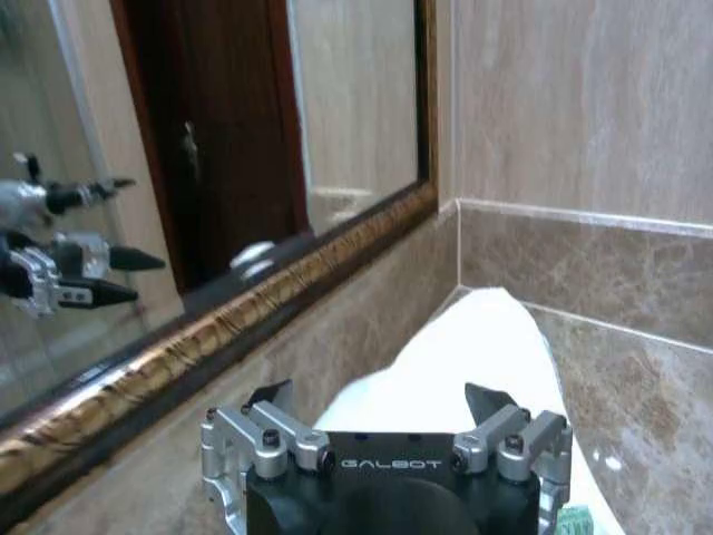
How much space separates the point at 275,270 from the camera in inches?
12.54

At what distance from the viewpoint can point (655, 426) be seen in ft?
1.286

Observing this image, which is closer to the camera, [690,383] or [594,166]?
[690,383]

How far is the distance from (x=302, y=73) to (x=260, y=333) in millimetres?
236

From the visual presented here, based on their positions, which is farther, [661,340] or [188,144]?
[188,144]

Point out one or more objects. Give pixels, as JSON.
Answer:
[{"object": "towel", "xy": [468, 358]}]

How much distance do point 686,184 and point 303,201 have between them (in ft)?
1.542

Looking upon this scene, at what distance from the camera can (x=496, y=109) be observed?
562 mm

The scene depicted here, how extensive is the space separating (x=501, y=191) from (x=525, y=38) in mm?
167

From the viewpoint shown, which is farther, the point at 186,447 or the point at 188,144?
the point at 188,144

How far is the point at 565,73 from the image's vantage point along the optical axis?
498mm

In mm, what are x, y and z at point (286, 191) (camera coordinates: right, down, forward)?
(-85, -68, 415)

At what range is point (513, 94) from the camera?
1.781 ft

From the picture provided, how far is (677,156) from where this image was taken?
449 millimetres

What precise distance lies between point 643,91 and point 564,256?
183 mm

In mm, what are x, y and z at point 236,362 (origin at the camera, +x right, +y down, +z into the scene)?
(-104, 57, 305)

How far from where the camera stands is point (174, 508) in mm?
271

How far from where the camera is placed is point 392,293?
48.7 cm
